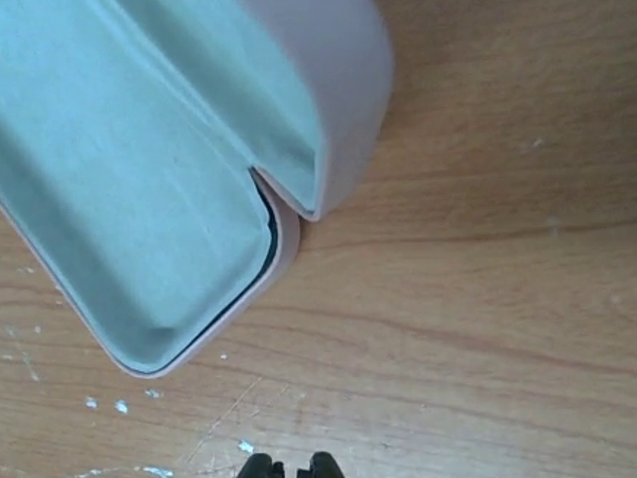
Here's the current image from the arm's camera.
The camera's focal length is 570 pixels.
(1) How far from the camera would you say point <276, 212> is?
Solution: 15.0 centimetres
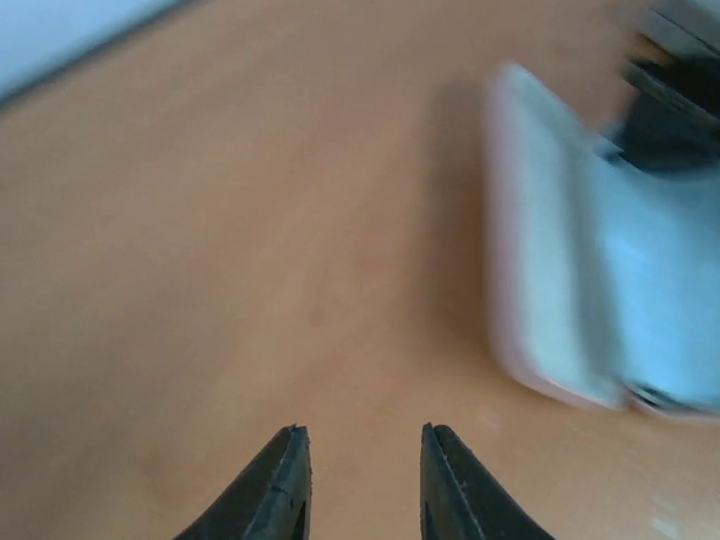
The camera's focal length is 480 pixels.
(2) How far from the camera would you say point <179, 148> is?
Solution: 24.7 centimetres
